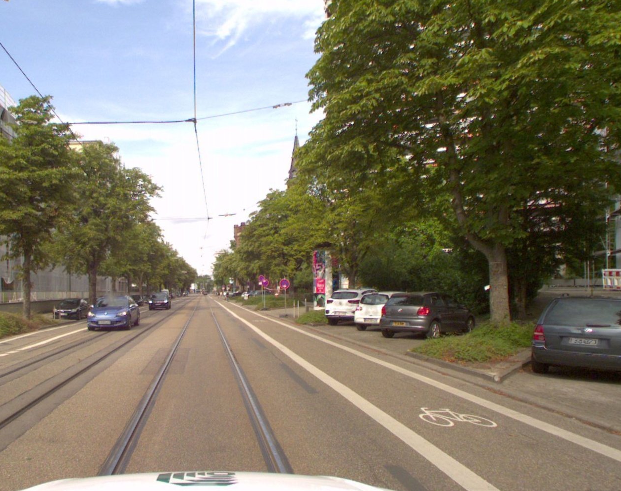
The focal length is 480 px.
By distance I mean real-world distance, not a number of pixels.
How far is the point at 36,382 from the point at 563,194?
661 inches

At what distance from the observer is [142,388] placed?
23.2ft

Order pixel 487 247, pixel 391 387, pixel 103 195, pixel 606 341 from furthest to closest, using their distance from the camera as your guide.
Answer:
pixel 103 195 > pixel 487 247 > pixel 606 341 > pixel 391 387

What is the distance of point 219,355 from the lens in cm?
1122

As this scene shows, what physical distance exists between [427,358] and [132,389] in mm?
6556

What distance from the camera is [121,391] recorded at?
6.81 metres

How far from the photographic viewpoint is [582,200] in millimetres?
18320

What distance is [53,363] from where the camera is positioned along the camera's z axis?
365 inches

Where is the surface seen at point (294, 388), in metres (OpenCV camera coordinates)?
(-0.29, 2.19, 7.45)

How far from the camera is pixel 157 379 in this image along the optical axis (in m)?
7.74

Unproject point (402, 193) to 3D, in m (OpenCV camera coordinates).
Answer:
(2.85, -1.66, 17.89)

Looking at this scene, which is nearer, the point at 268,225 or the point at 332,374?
the point at 332,374

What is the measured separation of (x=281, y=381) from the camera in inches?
316

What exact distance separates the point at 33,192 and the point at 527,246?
21243 mm

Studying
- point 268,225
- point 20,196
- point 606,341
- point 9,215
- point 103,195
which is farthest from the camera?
point 268,225

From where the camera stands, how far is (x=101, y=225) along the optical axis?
32.3 meters

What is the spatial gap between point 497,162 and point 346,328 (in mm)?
8545

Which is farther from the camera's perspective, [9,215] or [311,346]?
[9,215]

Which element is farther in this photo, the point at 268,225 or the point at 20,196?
the point at 268,225

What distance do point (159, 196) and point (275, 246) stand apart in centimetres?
1100

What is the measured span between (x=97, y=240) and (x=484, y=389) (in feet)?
95.2

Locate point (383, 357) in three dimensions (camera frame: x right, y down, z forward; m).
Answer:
(1.57, 2.61, 11.82)

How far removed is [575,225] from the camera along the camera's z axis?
770 inches
